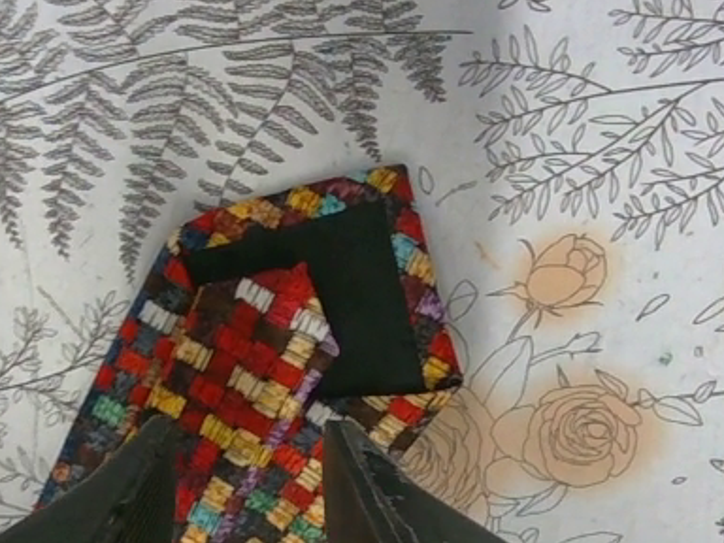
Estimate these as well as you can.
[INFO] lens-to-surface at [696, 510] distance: 20.7 cm
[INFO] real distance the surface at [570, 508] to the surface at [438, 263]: 7.0 cm
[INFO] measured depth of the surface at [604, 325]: 20.1 cm
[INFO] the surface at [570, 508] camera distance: 20.7 cm
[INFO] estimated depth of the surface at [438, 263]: 19.9 cm
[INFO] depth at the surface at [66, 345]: 20.2 cm
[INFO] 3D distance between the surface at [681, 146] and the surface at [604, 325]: 4.4 cm
